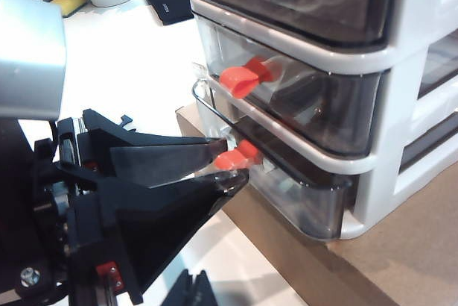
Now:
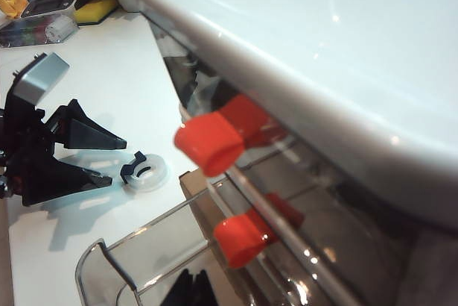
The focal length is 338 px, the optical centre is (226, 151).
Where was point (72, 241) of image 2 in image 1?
hidden
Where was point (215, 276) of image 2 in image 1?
hidden
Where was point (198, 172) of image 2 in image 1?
[192, 105]
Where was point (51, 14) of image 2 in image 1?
hidden
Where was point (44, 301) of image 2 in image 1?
hidden
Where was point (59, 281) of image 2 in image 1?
hidden
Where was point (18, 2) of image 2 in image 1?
out of view
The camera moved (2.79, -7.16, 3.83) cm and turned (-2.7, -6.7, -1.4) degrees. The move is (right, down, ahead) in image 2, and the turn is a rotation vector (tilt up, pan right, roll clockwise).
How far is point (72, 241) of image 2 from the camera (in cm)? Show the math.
In image 1: hidden, so can't triangulate
Depth by eye: about 35.6 cm
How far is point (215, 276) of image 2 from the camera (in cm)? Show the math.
In image 1: hidden, so can't triangulate
Depth by eye: about 29.4 cm
